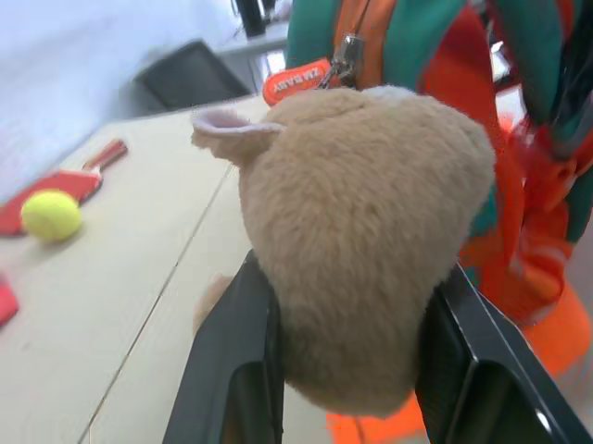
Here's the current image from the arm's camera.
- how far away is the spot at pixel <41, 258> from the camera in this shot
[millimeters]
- Roughly 445mm from the viewpoint.
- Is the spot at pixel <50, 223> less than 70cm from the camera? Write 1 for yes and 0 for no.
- 1
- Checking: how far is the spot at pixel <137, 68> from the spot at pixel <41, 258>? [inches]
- About 23.9in.
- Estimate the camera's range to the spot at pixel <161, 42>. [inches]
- Roughly 36.8in from the viewpoint.
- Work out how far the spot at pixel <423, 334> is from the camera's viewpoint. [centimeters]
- Depth: 6.8cm.
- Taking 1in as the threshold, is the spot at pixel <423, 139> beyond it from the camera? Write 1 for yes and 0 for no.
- 1
